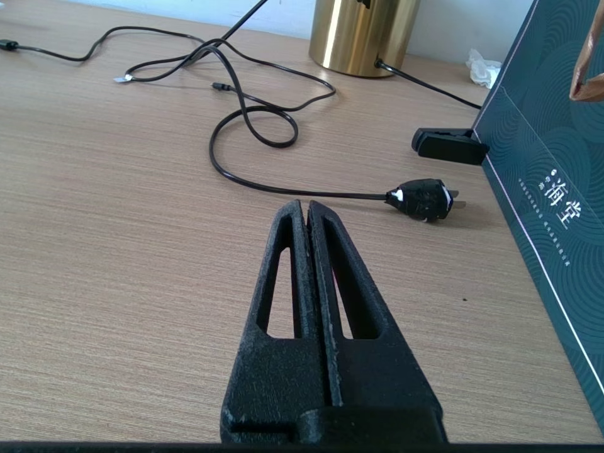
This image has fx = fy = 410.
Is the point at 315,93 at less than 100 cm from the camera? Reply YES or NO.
YES

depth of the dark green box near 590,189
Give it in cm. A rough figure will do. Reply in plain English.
The dark green box near 590,189 appears at a camera distance of 26 cm.

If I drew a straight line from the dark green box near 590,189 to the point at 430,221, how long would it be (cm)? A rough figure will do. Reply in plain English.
The distance of the dark green box near 590,189 from the point at 430,221 is about 10 cm.

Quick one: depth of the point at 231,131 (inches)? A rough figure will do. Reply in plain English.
The point at 231,131 is at a depth of 15 in.

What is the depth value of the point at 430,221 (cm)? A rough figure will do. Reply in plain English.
From the lens, the point at 430,221 is about 32 cm away.

